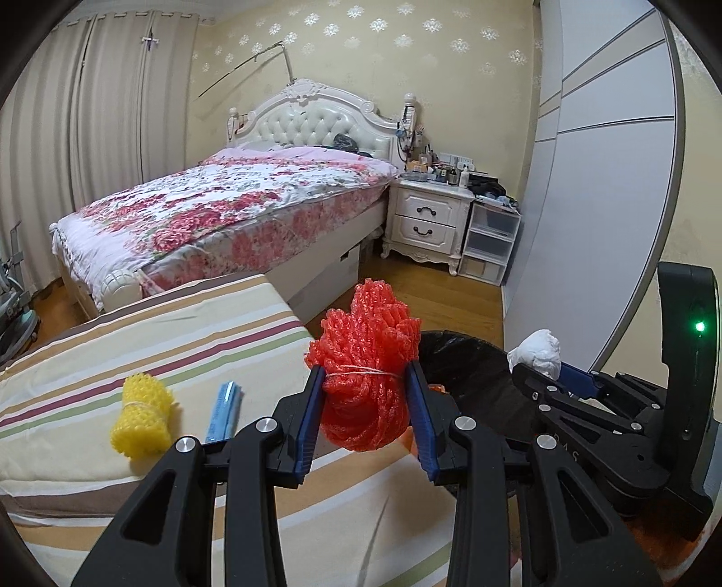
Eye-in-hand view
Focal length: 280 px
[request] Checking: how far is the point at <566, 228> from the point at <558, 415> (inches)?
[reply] Close to 35.3 in.
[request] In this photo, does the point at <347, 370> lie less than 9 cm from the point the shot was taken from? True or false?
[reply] false
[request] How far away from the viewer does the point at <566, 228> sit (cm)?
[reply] Depth: 71.6 cm.
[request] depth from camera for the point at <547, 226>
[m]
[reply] About 0.952 m from the camera.
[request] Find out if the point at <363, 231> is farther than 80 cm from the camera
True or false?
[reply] true
